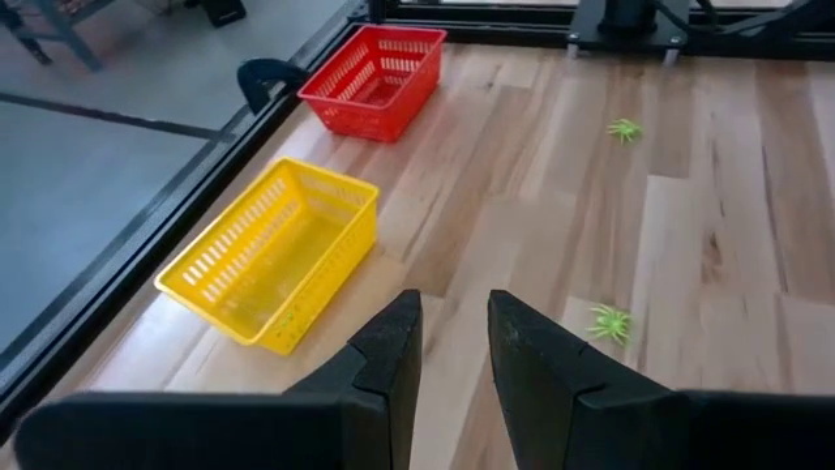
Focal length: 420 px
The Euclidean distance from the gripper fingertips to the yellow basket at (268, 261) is 30.7 cm.
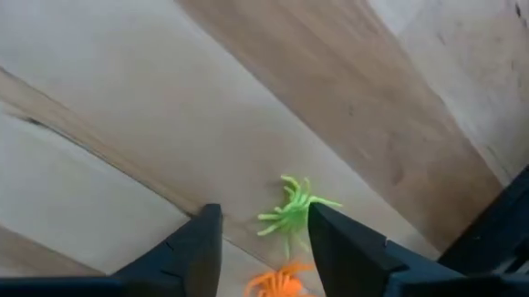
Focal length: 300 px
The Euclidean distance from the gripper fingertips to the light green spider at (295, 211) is 1.3 cm.
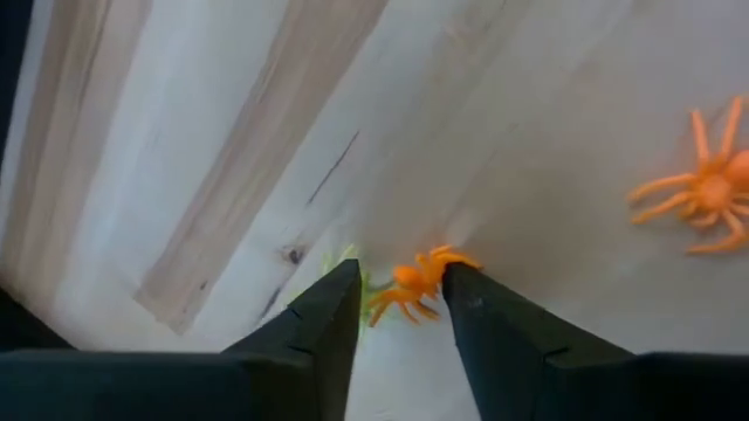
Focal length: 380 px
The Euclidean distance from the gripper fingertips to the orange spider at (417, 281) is 1.1 cm.
